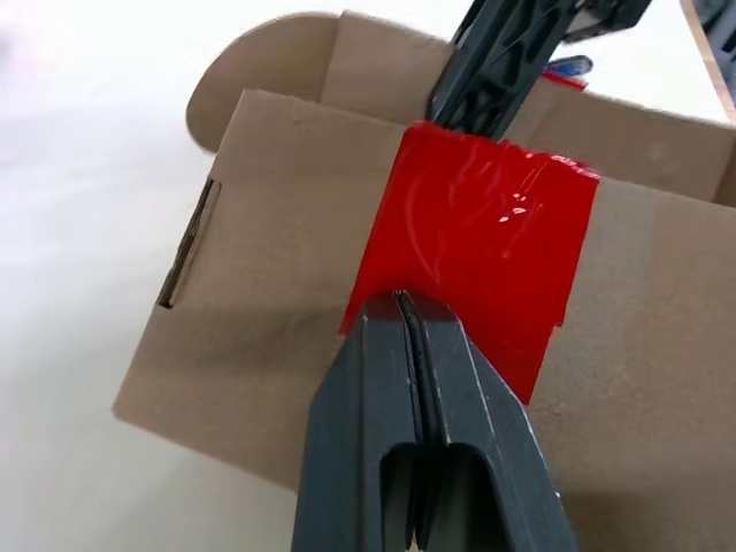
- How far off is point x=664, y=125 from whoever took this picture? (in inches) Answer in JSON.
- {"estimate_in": 6.4}
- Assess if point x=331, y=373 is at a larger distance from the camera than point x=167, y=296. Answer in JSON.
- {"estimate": false}
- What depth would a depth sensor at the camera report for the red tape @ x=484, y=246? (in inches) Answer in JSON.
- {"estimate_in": 3.9}
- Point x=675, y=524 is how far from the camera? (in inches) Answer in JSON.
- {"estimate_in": 3.5}
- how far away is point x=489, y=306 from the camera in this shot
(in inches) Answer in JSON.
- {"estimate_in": 3.8}
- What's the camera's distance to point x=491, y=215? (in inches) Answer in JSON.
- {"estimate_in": 3.9}
